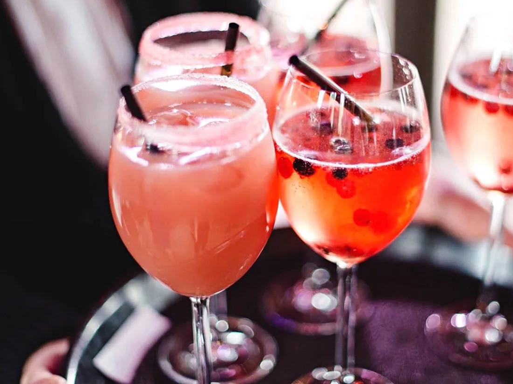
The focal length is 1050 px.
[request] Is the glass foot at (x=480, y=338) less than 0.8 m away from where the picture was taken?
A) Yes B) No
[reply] A
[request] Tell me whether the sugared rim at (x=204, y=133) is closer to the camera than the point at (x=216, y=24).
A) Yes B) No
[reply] A
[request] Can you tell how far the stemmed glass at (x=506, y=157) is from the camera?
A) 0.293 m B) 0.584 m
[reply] B
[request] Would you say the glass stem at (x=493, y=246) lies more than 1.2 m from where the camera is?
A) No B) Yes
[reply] A
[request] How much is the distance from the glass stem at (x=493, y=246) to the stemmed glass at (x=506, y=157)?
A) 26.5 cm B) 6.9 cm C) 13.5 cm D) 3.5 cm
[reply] B
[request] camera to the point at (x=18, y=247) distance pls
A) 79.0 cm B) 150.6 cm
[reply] A
